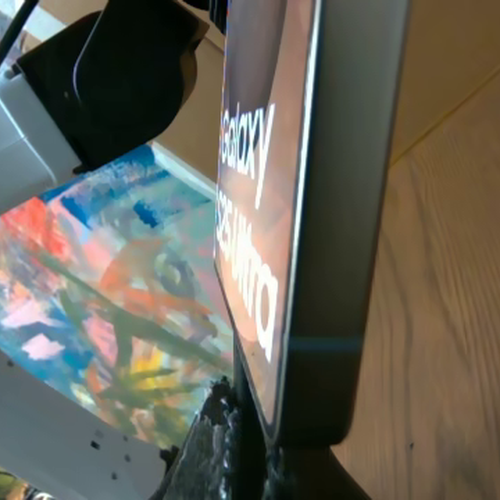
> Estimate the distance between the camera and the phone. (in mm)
The phone sits 46 millimetres from the camera.
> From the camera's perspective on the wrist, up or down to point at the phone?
Per the wrist feed, pointing the jaws at the phone needs a move up.
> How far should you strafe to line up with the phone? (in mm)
Compared with the fingertips, the phone sits off to the side by 8 millimetres to the right.
